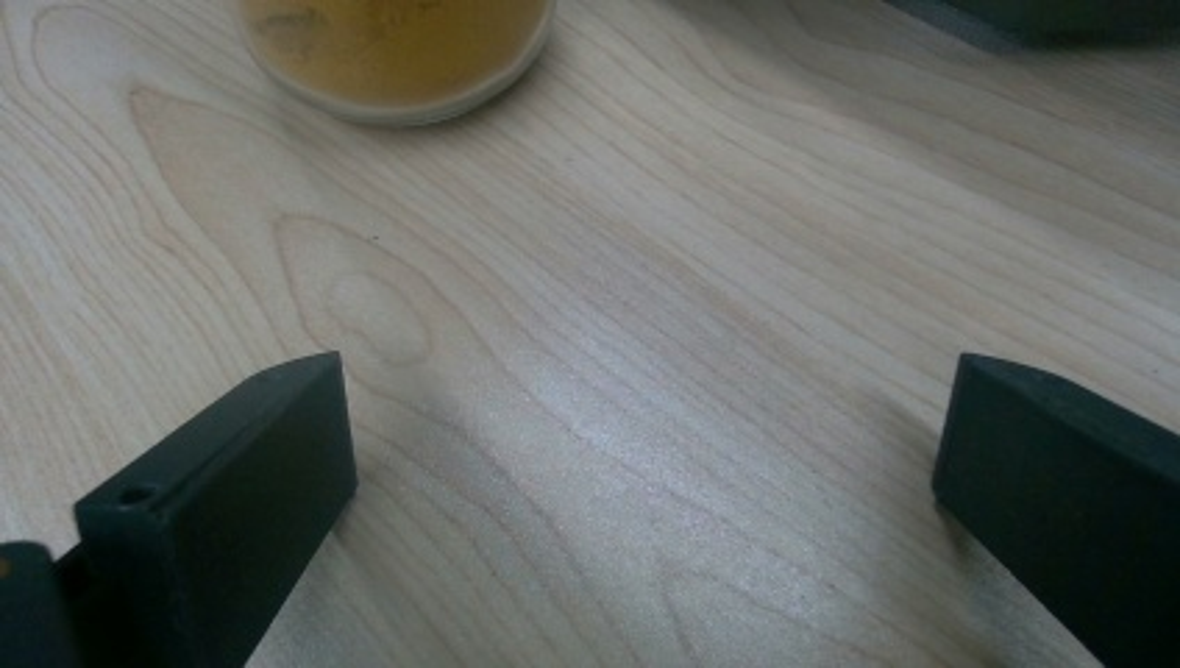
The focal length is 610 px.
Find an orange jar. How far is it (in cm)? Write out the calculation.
Pixel: (396, 62)
Opposite edges: (260, 62), (530, 62)
Span in pixels = 530 - 260 = 270 px
Physical span ≈ 4.8 cm
Depth = focal length · physical span / span in pixels = 610 · 4.8 / 270 = 10.8 cm
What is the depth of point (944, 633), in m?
0.077
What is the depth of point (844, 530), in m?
0.083
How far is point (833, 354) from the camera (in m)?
0.095
